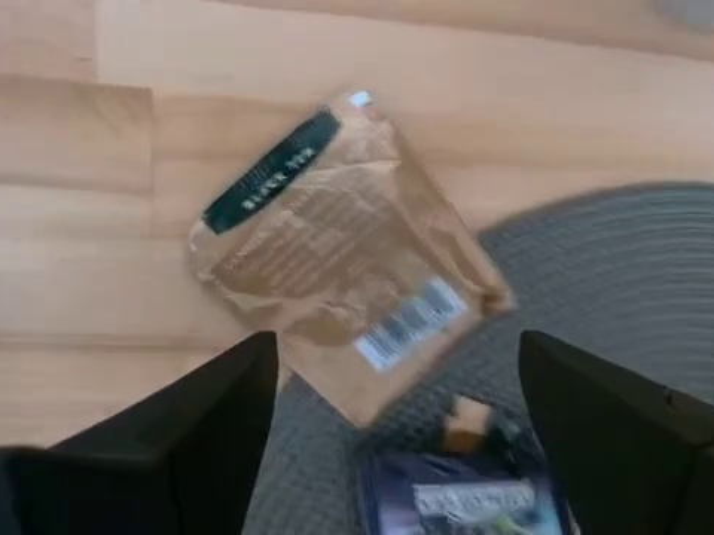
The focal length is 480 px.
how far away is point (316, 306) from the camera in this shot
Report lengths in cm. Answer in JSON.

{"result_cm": 13.3}

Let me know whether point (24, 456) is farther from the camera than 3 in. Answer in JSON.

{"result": false}

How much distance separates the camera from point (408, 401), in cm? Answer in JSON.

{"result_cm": 14.5}

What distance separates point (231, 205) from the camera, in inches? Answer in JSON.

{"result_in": 4.9}

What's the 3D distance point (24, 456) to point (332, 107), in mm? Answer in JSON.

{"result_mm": 109}

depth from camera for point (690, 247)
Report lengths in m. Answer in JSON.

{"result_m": 0.161}

